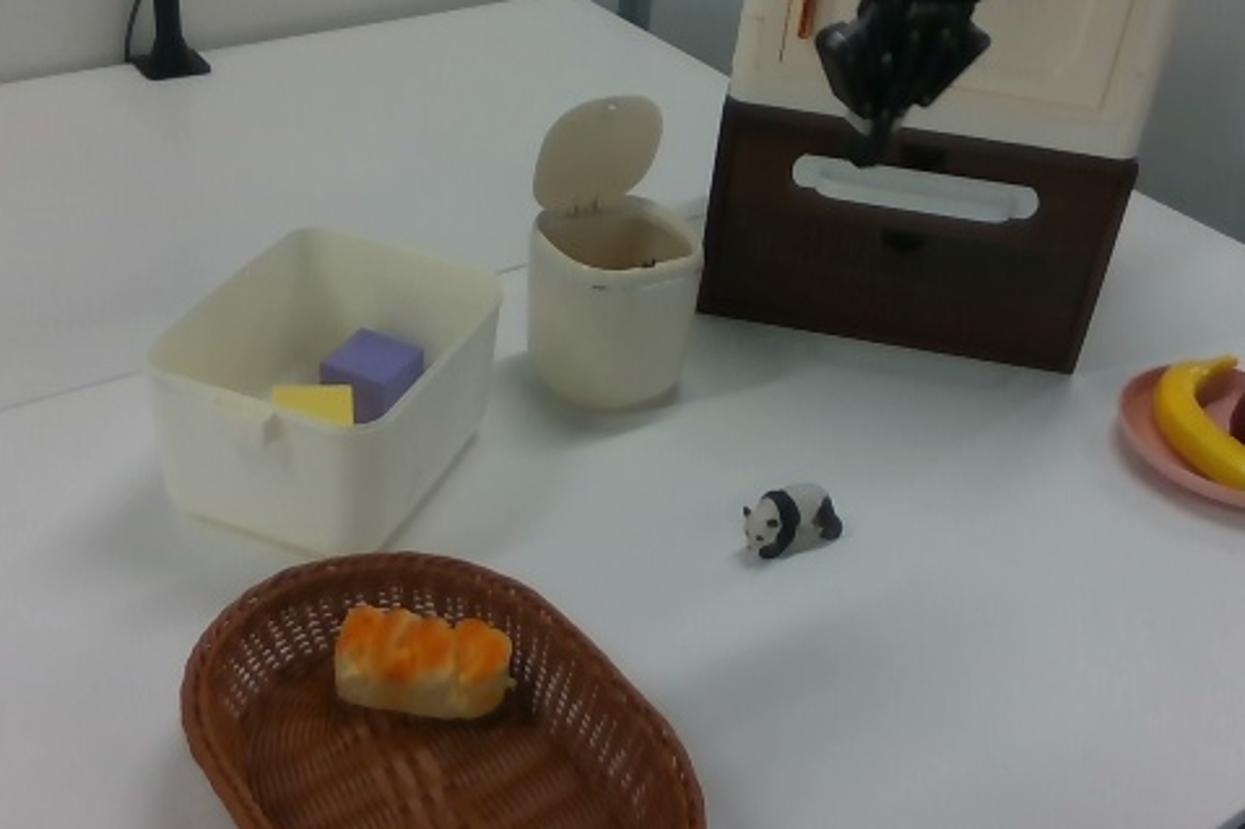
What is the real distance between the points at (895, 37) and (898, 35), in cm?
0.2
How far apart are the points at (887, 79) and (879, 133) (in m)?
0.05
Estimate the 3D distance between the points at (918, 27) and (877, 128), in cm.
7.2
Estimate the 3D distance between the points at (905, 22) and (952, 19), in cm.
3.9
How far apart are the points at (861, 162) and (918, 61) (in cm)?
7.5
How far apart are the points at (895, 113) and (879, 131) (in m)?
0.01
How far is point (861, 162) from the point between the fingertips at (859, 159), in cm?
1.3
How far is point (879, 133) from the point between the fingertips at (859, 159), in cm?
2.8
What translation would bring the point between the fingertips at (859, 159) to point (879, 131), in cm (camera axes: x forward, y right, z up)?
-2.5, 0.9, 1.5
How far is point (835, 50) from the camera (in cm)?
94.0
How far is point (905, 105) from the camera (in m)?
1.00
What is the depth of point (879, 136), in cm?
100.9
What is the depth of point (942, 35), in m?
0.96
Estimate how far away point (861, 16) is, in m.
0.94
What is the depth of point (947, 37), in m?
0.96
